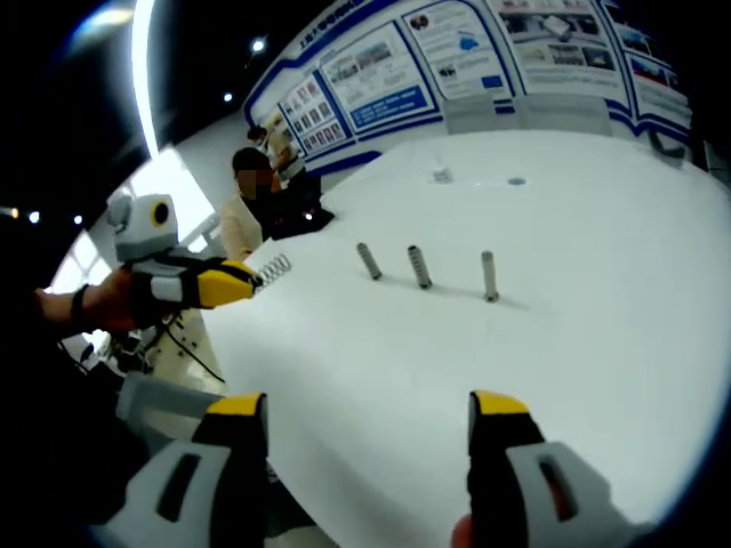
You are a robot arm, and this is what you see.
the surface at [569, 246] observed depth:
22 cm.
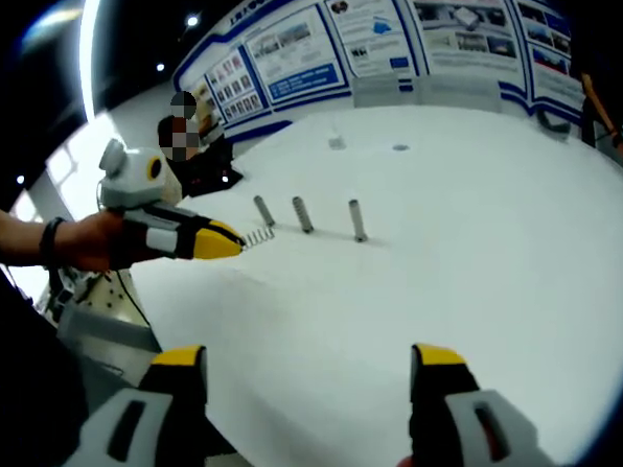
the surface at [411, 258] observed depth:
23 cm.
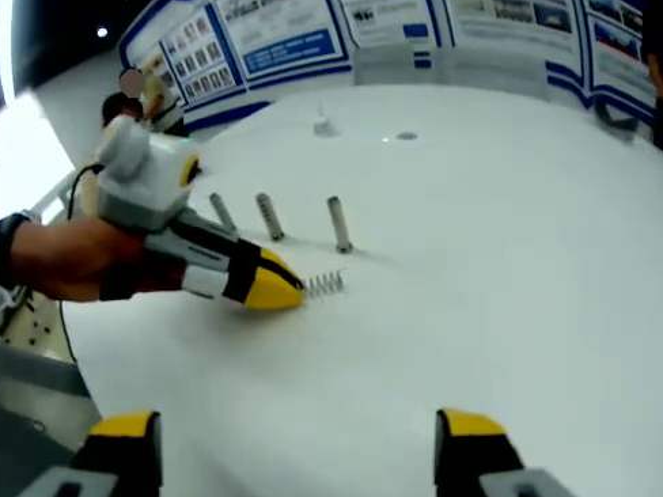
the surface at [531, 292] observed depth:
20 cm.
